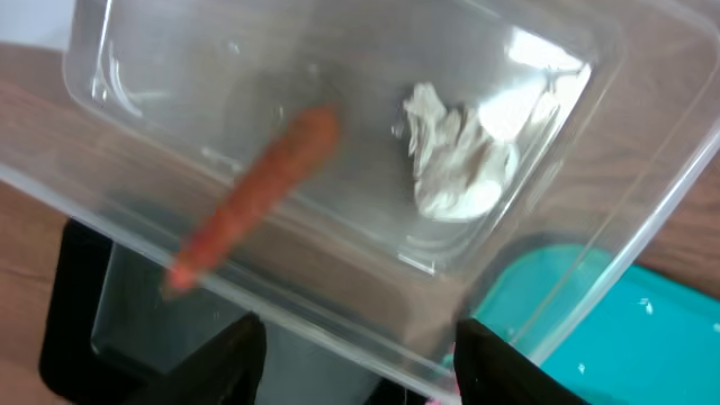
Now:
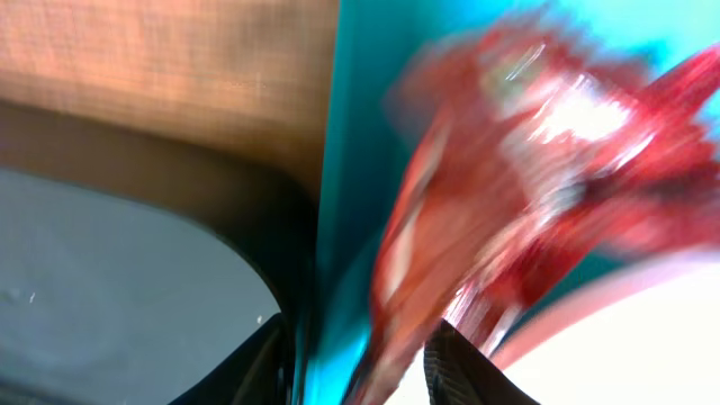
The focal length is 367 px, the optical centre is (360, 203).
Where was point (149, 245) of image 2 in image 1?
[337, 357]
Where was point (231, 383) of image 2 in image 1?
on the gripper
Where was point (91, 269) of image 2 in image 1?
[301, 359]
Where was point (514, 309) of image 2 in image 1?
out of view
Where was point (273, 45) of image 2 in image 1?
[421, 314]
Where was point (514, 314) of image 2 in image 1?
out of view
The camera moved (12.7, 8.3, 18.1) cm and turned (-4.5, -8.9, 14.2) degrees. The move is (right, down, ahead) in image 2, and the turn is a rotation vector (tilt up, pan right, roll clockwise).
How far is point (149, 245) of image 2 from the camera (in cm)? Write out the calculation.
Same point in image 1: (337, 357)
Lens distortion: small
Without the rotation = (337, 357) rotated by (4.5, 8.9, -14.2) degrees = (428, 320)
Disparity in x = 428 - 149 = 279 px
Pixels from centre = 428 - 360 = 68 px
Depth = (focal length * move right - pixels from centre * move ahead) / disparity = (367 * 12.7 - 68 * 18.1) / 279 = (4660.9 - 1230.8) / 279 = 3430.1 / 279 = 12.3 cm
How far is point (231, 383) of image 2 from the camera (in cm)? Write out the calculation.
Same point in image 1: it moves with the camera, so can't triangulate
Estimated depth: about 6.0 cm
